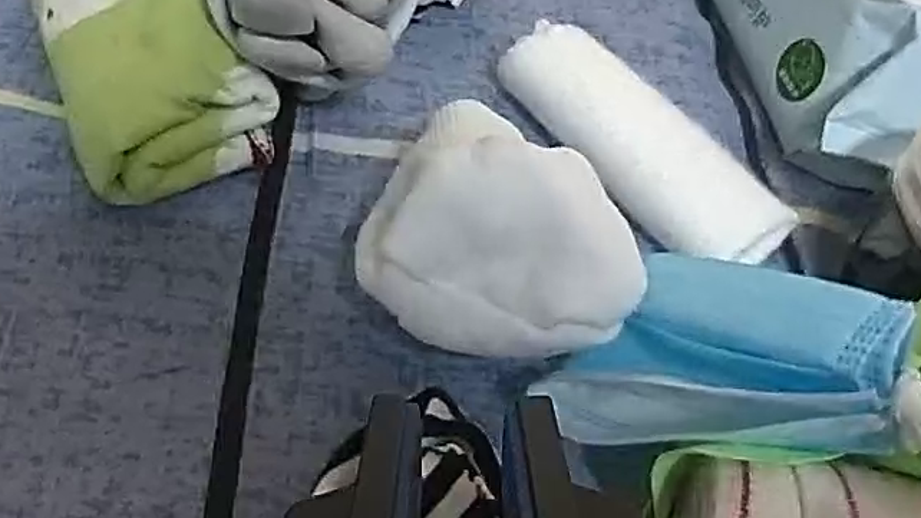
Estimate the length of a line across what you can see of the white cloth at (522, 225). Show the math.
Actual size: about 5.3 cm
Edges: (449, 349), (568, 149)
Apparent size = sqrt((568 - 449)^2 + (349 - 149)^2) = 233 px
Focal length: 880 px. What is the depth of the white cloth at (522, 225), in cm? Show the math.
Distance from the camera = focal length * actual size / apparent size = 880 * 5.3 / 233 = 20.0 cm
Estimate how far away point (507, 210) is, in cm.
19.6
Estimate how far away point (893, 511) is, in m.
0.163
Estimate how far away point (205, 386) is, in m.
0.203
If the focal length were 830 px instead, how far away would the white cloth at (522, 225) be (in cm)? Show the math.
Distance from the camera = focal length * actual size / apparent size = 830 * 5.3 / 233 = 18.9 cm
